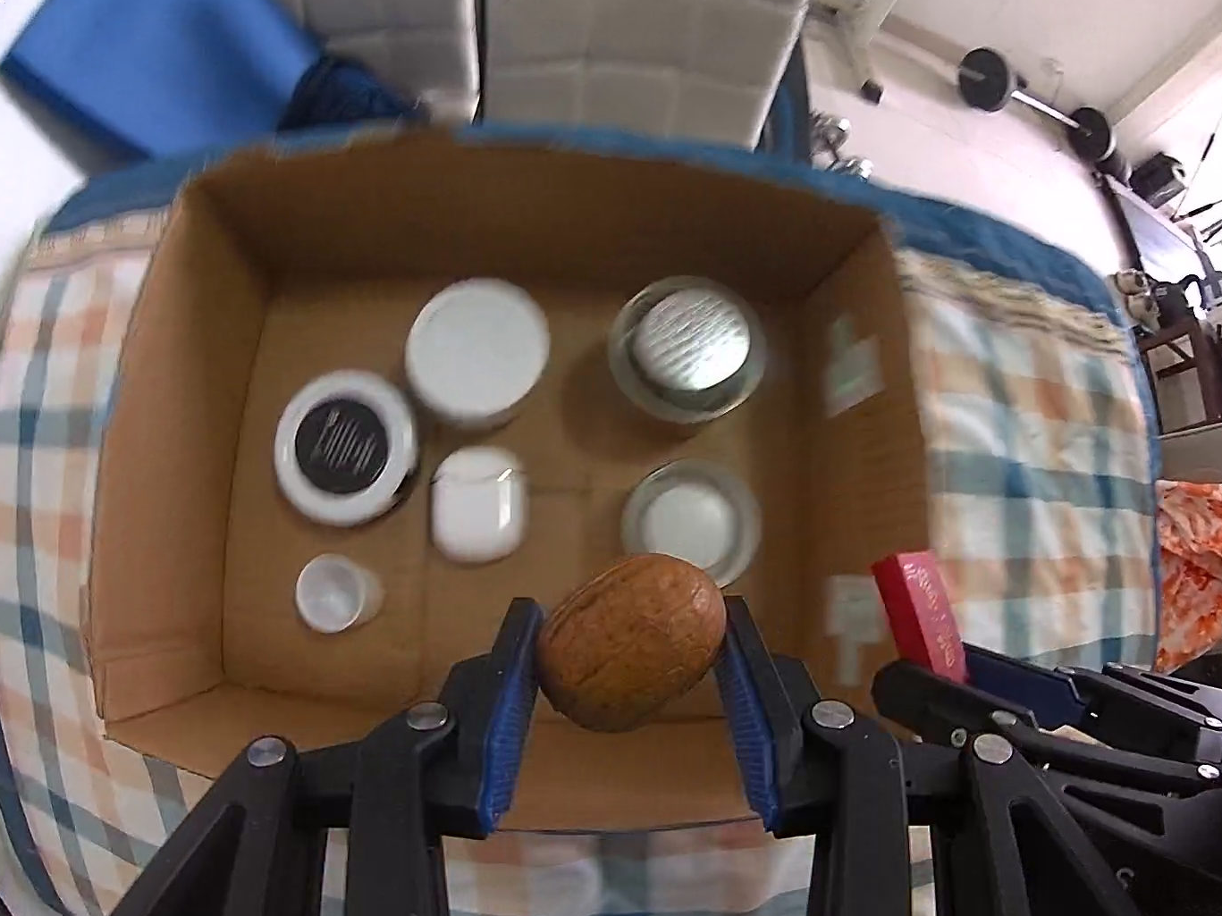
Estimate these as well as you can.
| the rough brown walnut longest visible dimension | 4.0 centimeters |
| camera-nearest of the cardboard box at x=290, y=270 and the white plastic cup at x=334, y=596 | the white plastic cup |
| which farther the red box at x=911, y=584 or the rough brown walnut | the red box |
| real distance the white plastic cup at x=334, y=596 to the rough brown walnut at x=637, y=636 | 17.5 centimeters |
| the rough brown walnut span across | 2.8 centimeters |
